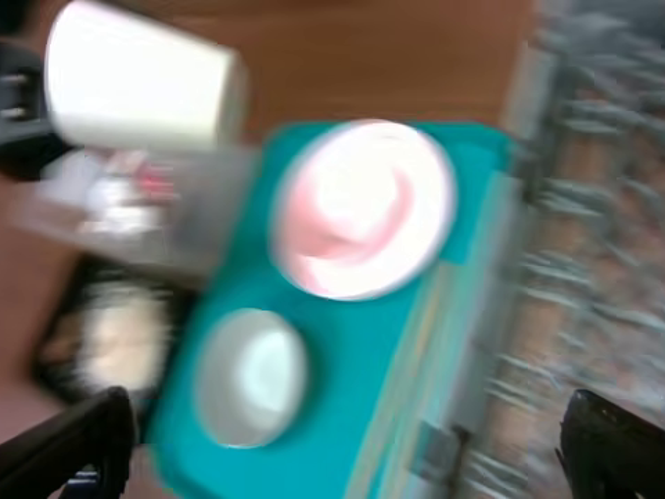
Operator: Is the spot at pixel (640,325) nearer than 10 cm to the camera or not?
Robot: no
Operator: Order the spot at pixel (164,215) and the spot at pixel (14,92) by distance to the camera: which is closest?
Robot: spot at pixel (14,92)
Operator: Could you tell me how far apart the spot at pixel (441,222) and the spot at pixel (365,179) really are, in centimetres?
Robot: 10.5
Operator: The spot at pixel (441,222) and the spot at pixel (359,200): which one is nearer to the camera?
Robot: spot at pixel (441,222)
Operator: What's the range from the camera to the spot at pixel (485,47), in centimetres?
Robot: 44.9
